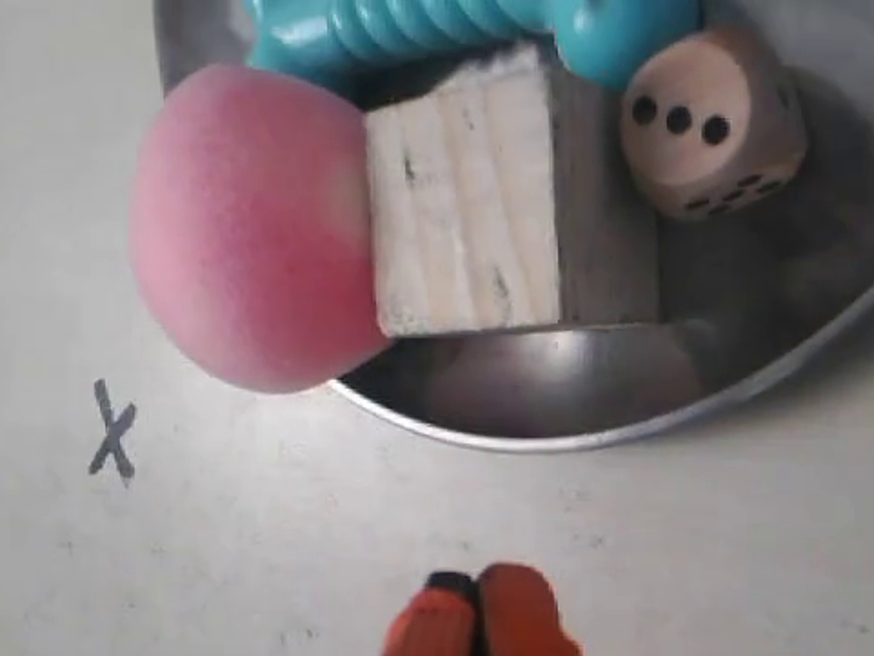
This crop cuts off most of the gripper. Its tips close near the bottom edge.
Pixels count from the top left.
<question>How much does the wrist need to advance for the fingertips to be even with the die located at column 713, row 131 in cm?</question>
<answer>~8.2 cm</answer>
<question>What's the left-right separation from the fingertips to the die located at column 713, row 131 in cm?</question>
<answer>Right by 4.7 cm</answer>
<question>In the camera on the hand, the die located at column 713, row 131 is how much up or down from the gripper center line in cm?</question>
<answer>Up by 5.9 cm</answer>
